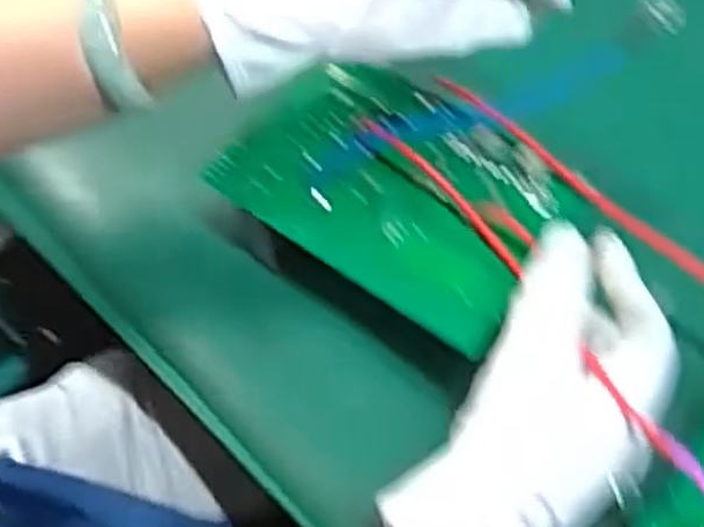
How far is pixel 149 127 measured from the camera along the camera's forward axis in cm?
48.7

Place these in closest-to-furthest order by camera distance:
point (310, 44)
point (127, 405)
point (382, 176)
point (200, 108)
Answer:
point (310, 44) < point (382, 176) < point (200, 108) < point (127, 405)

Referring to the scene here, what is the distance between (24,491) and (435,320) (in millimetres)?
259

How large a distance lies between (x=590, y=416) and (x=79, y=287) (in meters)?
0.280

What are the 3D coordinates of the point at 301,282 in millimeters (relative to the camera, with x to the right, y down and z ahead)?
(-26, 9, 462)

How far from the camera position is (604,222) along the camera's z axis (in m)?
0.397

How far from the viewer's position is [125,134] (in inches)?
19.27

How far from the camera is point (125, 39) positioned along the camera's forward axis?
381mm

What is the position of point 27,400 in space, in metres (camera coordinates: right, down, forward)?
(-0.203, 0.085, 0.577)

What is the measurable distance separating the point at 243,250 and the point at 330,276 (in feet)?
0.163

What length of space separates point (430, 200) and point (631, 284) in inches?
3.93

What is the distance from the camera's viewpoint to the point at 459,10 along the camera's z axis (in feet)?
1.236

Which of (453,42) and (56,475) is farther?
(56,475)

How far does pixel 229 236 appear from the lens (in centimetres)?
47.5

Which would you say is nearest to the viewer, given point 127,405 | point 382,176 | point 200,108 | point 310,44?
point 310,44

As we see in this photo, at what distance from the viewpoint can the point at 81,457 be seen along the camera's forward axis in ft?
1.715

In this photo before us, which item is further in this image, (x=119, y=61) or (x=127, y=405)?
(x=127, y=405)

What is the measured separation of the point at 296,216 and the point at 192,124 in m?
0.104

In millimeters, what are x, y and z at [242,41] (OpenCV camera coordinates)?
(-46, -94, 367)

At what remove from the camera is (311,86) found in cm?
45.5

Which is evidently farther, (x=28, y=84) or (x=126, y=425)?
(x=126, y=425)

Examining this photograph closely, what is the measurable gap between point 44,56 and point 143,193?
0.111 meters

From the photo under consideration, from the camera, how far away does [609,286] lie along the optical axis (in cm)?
37.6
